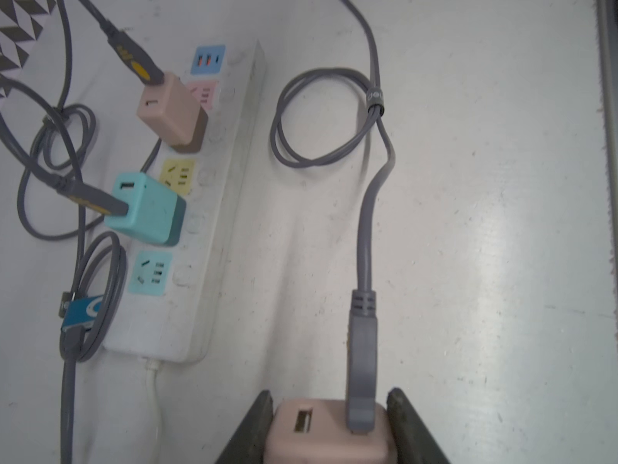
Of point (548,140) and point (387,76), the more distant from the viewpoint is point (387,76).
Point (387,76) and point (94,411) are 405 millimeters apart.
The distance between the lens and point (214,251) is 235 millimeters.
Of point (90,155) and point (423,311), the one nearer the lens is point (423,311).
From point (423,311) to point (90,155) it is 409 millimeters.
